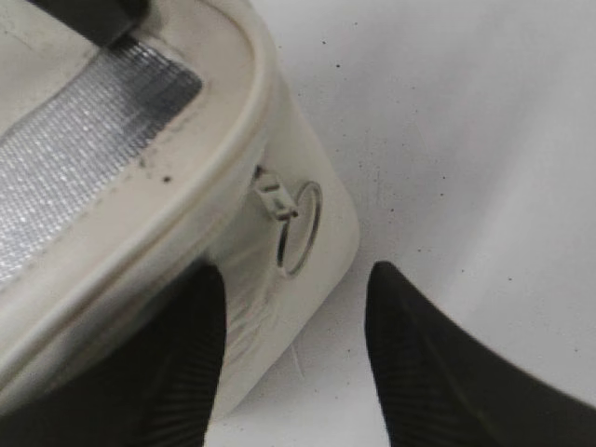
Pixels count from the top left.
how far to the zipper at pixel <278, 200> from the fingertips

28mm

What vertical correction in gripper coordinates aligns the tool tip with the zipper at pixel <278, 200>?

up 27mm

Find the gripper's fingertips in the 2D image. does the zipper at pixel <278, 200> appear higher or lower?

higher

